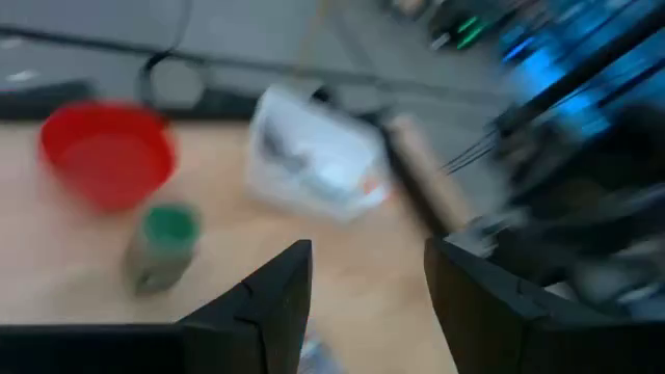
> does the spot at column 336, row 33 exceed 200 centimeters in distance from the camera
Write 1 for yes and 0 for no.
1
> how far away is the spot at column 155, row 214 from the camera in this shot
25.6 centimeters.
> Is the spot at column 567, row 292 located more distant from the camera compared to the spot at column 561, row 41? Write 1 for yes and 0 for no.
0
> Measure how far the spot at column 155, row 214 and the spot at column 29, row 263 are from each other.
13.3 centimeters.
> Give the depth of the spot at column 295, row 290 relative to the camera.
8.1 centimeters.
